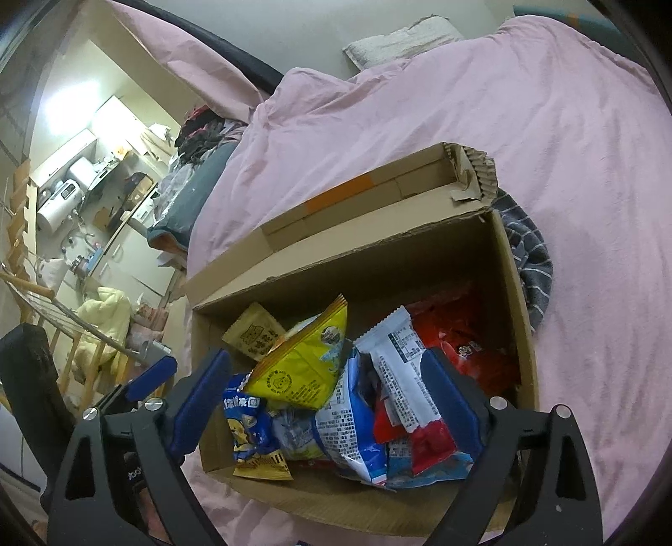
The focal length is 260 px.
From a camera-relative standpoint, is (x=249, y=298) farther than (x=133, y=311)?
No

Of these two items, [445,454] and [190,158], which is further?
[190,158]

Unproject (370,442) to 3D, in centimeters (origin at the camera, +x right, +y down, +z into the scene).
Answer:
(3.0, 10.9, 14.6)

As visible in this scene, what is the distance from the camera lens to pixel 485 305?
179mm

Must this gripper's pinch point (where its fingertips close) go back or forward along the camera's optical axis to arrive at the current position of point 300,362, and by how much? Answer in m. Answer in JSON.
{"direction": "forward", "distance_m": 0.041}

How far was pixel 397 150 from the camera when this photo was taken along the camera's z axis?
0.409 meters

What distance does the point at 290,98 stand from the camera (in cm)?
71.2

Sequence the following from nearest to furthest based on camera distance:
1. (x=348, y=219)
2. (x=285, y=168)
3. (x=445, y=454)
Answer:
(x=445, y=454)
(x=348, y=219)
(x=285, y=168)

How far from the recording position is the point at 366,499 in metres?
0.141

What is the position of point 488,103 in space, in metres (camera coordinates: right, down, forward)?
(0.325, -0.351, 0.349)

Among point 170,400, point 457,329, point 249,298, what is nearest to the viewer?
point 170,400

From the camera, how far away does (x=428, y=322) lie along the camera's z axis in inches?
6.93

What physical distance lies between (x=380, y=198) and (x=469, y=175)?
157mm

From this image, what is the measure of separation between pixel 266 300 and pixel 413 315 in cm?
12.9

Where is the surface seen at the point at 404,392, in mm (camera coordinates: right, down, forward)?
(47, 67, 139)

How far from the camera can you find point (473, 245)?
0.495ft

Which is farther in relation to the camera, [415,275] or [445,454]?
[415,275]

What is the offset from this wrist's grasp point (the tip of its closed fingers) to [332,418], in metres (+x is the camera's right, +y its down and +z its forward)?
(0.004, 0.059, 0.031)

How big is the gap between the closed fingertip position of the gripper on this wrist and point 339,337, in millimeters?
49

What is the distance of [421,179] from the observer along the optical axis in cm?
27.6

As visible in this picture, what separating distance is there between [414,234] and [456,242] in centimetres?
3.3

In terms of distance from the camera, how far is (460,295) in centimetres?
19.7

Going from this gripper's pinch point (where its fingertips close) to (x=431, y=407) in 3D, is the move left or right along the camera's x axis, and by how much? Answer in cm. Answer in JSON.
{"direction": "right", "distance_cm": 5.9}

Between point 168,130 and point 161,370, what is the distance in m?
3.299

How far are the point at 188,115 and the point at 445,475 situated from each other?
1.635 m

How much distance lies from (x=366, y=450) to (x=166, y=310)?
8.107ft

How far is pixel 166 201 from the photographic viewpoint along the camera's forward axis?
0.751m
